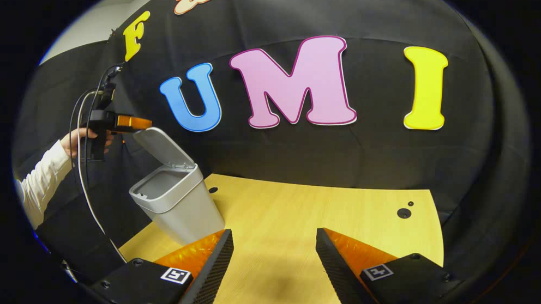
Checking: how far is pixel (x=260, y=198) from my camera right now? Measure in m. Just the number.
0.700
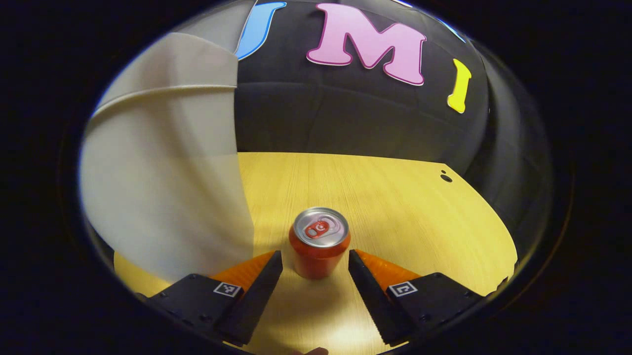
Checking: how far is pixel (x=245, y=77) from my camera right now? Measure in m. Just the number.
0.291
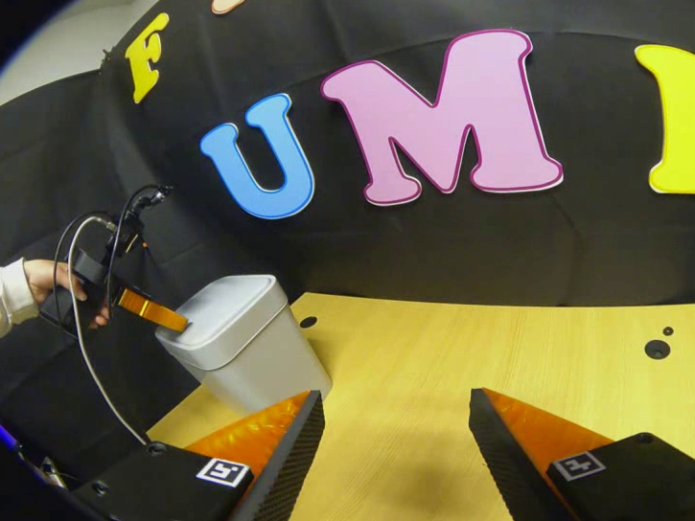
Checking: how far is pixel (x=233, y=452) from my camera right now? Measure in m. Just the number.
0.085
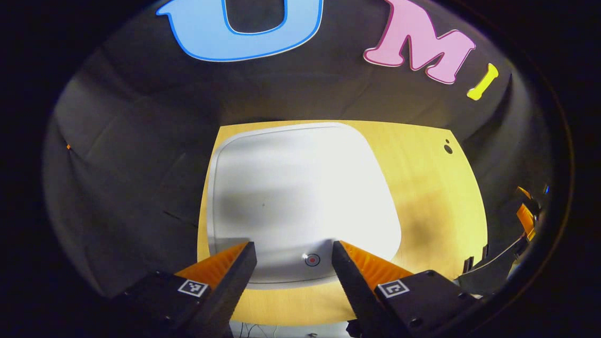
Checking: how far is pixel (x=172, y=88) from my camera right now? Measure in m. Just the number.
0.283
